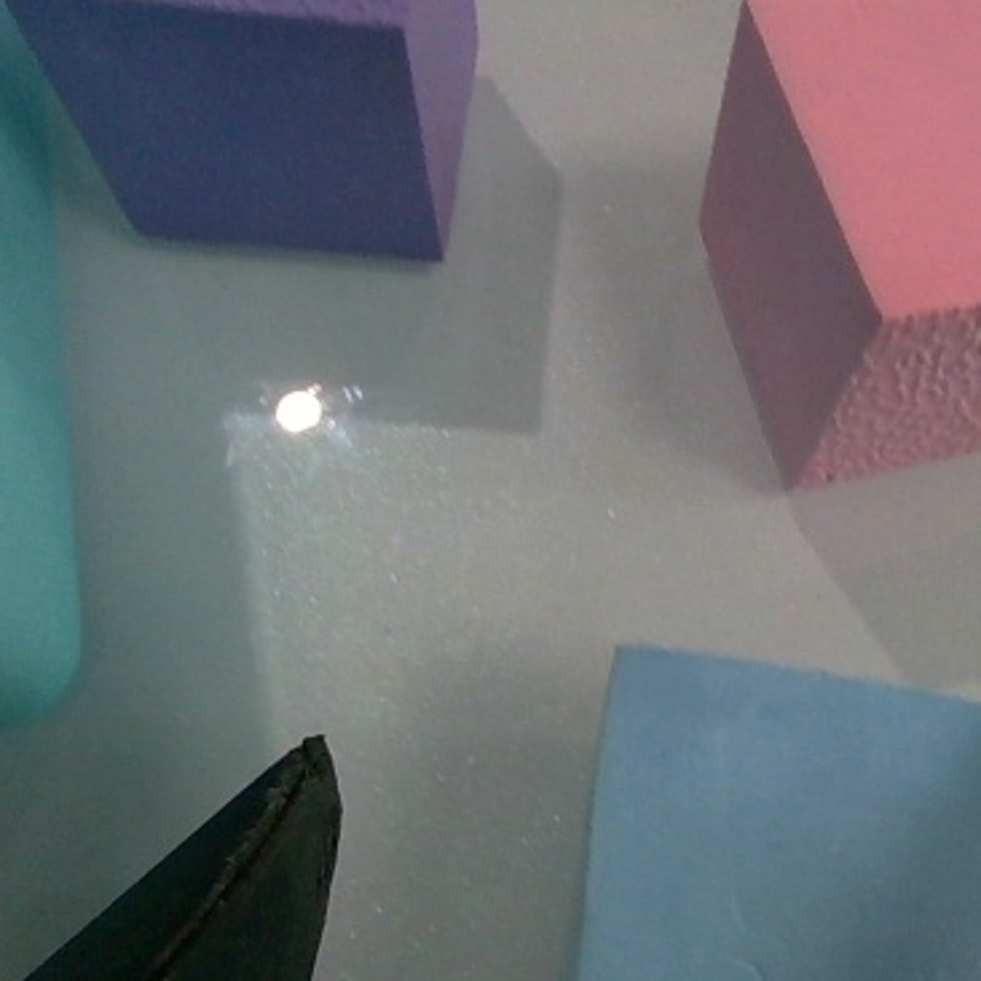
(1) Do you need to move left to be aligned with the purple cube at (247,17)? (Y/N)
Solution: Y
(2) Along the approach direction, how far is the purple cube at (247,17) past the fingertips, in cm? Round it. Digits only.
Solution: 9
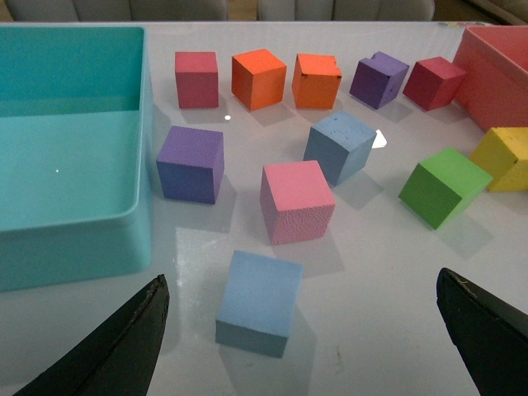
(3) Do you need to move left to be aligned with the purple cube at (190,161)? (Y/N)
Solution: Y
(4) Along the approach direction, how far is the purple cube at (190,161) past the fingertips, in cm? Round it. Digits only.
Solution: 23
